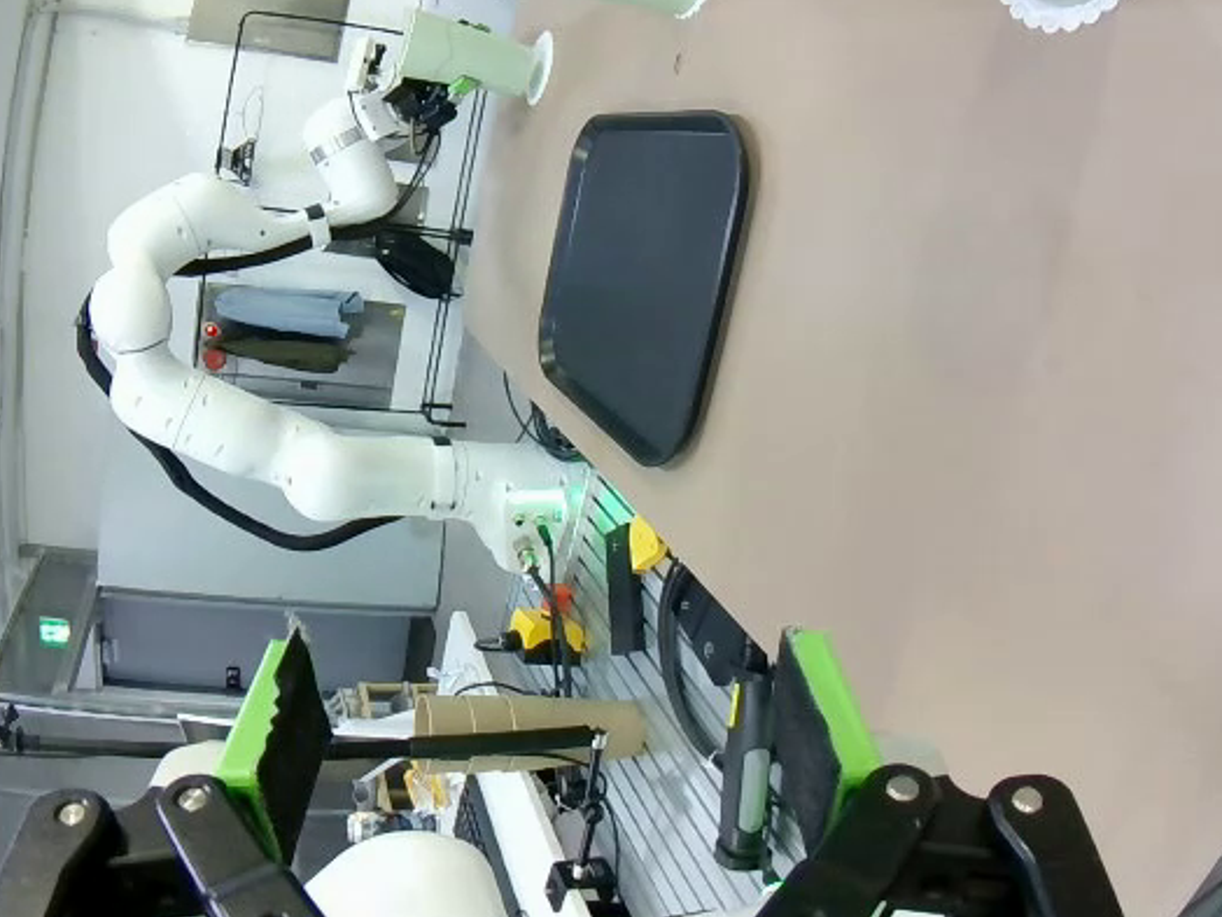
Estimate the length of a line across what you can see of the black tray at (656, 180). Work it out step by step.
Real span ≈ 26.4 cm
Edges: (608, 433), (671, 115)
Apparent span = √((671 − 608)² + (433 − 115)²) = 324 px
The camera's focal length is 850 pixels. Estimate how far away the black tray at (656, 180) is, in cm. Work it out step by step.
Distance from the camera = focal length × real span ÷ apparent span = 850 × 26.4 ÷ 324 = 69.3 cm
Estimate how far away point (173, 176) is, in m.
3.960
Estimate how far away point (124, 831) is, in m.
0.092
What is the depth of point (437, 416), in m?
4.722
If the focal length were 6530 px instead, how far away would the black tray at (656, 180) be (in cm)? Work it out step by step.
Distance from the camera = focal length × real span ÷ apparent span = 6530 × 26.4 ÷ 324 = 532.1 cm
